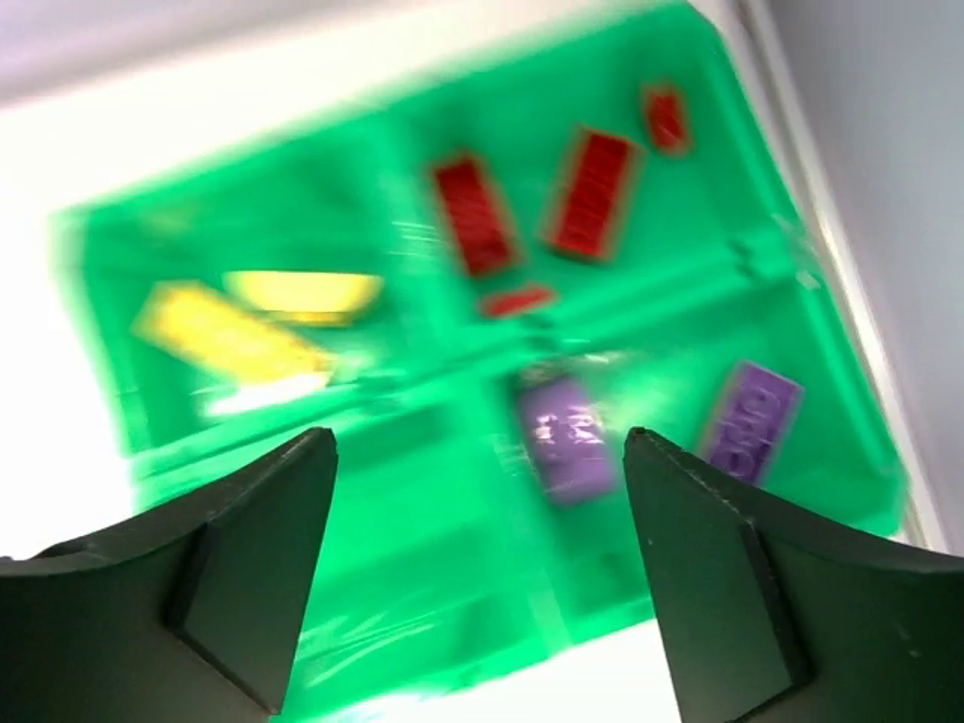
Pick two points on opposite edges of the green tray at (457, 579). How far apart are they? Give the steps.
Real span ~ 30.0 cm
Edge pixels: (137, 496), (810, 252)
Apparent span = sqrt((810 - 137)**2 + (496 - 252)**2) = 716 px
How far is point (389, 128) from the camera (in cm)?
24.6
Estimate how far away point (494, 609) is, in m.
0.231
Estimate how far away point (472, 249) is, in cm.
29.9
